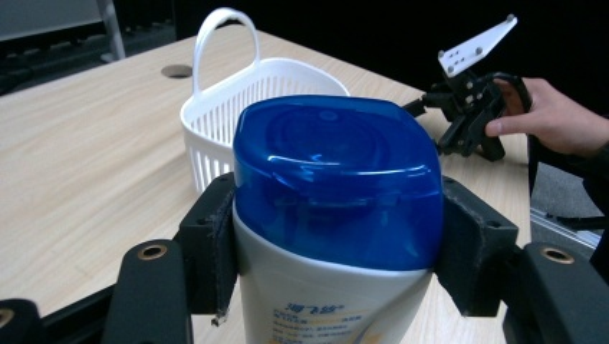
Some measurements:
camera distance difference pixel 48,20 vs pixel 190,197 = 105 centimetres
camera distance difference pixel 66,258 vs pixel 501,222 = 17 centimetres
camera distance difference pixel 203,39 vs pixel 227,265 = 14 centimetres
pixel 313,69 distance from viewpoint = 32 centimetres
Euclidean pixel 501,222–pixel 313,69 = 28 centimetres
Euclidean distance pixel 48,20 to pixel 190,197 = 161 centimetres
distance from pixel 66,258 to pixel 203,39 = 20 centimetres
